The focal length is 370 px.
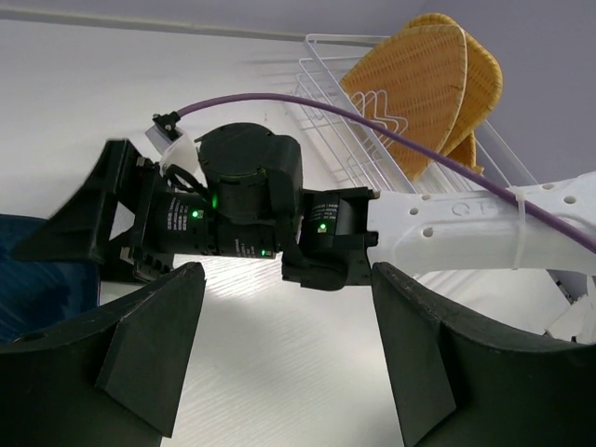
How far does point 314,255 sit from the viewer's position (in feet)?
0.941

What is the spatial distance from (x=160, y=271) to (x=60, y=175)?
7.29 inches

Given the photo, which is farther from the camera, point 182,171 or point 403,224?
point 182,171

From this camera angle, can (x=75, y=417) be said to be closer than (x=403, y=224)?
Yes

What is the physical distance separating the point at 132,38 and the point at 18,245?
0.391 m

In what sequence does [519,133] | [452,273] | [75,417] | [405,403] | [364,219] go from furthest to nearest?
[519,133]
[452,273]
[364,219]
[405,403]
[75,417]

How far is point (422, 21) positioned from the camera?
0.559 m

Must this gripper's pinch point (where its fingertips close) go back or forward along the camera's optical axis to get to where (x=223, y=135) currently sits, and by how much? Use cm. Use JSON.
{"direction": "forward", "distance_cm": 10.0}

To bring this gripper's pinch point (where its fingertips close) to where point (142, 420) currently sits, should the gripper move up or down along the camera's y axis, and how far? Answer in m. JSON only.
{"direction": "down", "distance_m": 0.033}

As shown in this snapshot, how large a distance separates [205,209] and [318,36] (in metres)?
0.578

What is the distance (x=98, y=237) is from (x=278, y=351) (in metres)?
0.228

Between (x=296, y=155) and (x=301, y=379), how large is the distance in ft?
0.864

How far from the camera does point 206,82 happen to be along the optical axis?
553 millimetres

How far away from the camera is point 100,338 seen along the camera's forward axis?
7.5 cm

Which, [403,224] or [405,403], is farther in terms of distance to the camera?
[403,224]

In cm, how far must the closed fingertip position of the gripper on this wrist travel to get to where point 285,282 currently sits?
30.4

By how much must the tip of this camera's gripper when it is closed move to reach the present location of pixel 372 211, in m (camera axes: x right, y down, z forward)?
(0.062, -0.029, 0.134)

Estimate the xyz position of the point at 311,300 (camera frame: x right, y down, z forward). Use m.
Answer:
(0.014, 0.089, 0.454)

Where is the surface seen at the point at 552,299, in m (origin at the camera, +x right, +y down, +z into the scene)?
(0.477, 0.133, 0.681)

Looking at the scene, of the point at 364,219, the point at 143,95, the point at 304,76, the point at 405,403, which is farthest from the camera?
the point at 304,76

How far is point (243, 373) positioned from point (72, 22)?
526mm

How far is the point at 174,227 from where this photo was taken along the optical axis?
0.294 m

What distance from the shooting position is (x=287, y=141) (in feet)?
0.805

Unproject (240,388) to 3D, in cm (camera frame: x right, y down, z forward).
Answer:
(-6.0, 16.2, 36.7)

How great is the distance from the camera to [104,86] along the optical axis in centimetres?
46.9

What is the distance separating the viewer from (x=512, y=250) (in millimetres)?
260

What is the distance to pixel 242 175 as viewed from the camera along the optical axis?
0.756 ft
